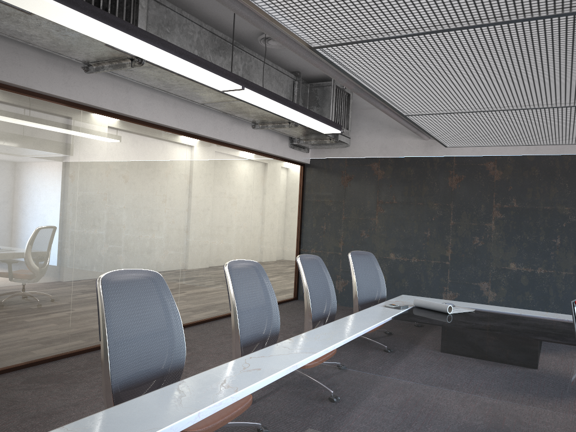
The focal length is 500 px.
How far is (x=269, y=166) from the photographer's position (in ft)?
26.1

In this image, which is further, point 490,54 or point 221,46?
point 221,46

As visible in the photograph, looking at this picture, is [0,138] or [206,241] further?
[206,241]

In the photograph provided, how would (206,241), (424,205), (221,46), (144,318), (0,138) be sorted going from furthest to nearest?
1. (424,205)
2. (206,241)
3. (221,46)
4. (0,138)
5. (144,318)

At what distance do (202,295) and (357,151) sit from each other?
3.67 m

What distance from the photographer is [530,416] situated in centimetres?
189

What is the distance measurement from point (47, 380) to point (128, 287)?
2470 millimetres

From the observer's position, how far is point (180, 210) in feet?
20.1

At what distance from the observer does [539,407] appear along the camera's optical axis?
1994 millimetres

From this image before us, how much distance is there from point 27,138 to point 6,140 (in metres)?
0.19

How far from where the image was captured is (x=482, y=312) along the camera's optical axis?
13.7ft

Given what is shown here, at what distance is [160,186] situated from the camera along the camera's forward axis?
582cm

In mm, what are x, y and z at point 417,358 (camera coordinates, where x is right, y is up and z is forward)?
(684, -752, 2641)

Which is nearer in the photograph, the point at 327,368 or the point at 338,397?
the point at 338,397

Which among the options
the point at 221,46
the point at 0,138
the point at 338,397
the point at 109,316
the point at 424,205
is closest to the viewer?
the point at 338,397

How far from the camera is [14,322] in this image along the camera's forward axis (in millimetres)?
4335

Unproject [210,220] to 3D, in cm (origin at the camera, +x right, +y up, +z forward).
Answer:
(-104, -6, 668)

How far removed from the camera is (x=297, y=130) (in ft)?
22.8

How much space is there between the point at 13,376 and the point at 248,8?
3534mm

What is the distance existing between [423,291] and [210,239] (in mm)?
3505

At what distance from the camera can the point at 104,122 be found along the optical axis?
5079 mm

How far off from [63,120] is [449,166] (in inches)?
218

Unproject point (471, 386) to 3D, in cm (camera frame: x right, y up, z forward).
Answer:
(81, -76, 221)
